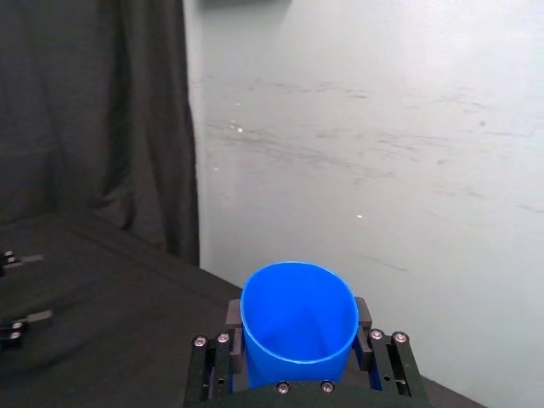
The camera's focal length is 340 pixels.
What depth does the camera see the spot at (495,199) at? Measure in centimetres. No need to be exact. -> 54 cm
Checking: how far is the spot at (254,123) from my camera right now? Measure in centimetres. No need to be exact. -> 77 cm
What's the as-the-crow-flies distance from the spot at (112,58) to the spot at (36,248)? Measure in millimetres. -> 428 mm
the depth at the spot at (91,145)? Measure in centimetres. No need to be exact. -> 75 cm
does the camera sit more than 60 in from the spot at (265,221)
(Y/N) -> N
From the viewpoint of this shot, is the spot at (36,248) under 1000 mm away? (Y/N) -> Y
